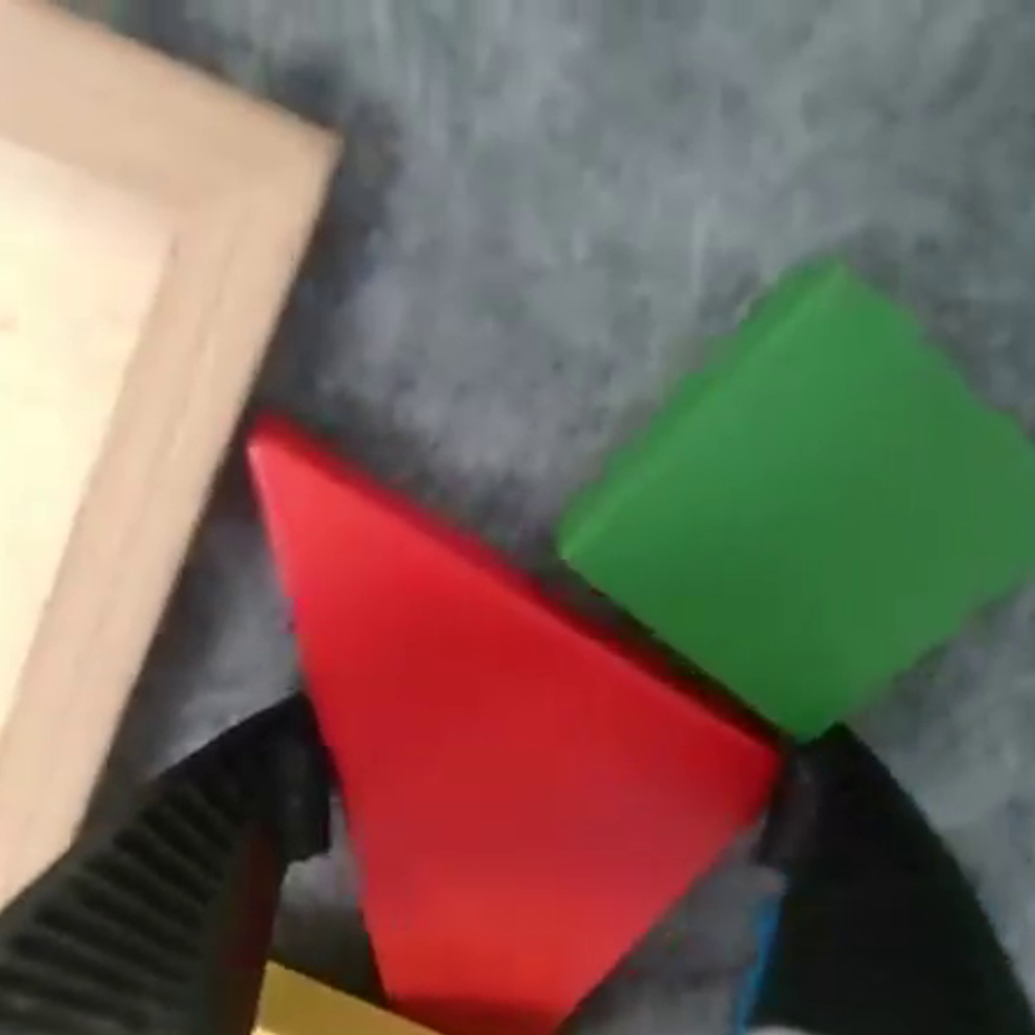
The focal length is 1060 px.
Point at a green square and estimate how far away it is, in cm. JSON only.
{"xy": [824, 523], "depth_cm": 9.8}
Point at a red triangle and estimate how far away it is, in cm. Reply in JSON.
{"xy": [500, 749], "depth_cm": 11.0}
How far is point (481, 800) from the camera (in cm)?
11.3
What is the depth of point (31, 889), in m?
0.091
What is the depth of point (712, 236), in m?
0.098
